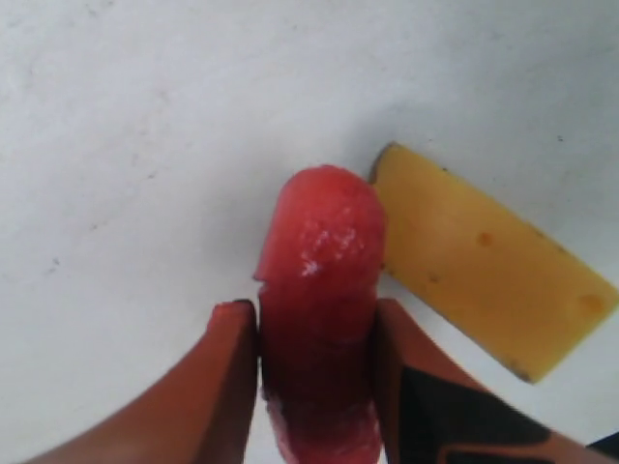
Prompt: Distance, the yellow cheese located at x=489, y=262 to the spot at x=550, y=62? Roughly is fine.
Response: 0.06 meters

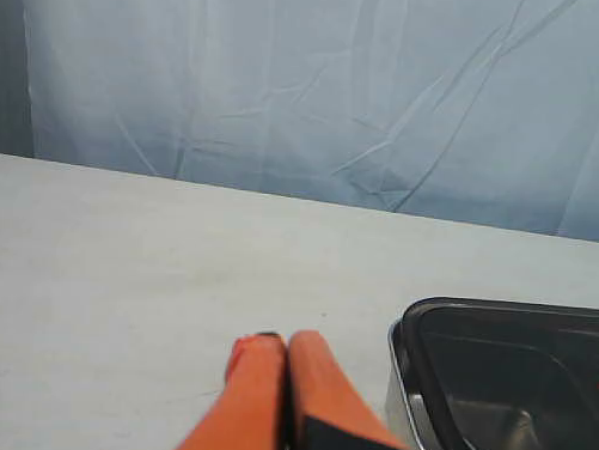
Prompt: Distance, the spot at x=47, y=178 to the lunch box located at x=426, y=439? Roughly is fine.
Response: 0.48 meters

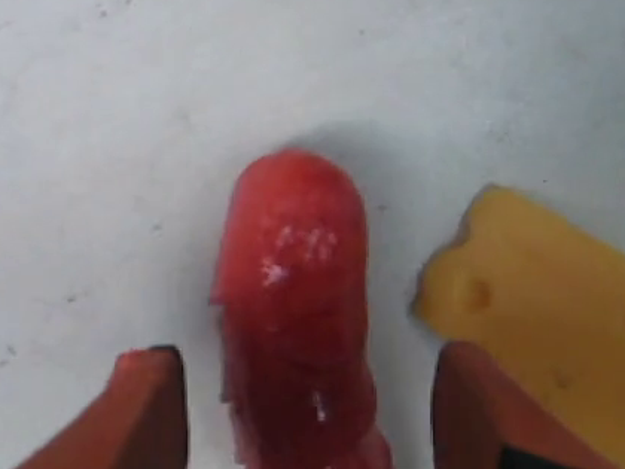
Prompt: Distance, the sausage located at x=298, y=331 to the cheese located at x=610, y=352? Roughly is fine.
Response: 0.06 meters

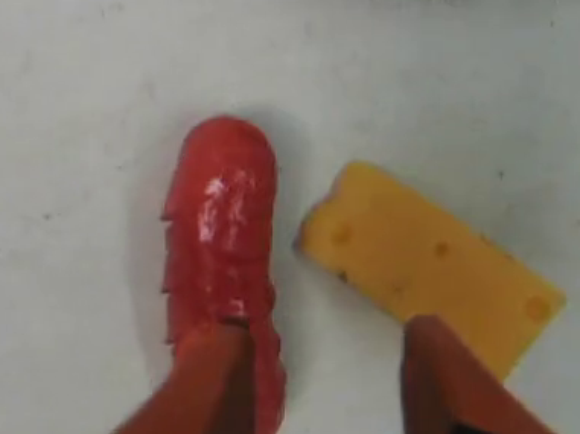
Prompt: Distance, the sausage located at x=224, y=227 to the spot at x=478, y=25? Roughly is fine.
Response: 0.10 meters

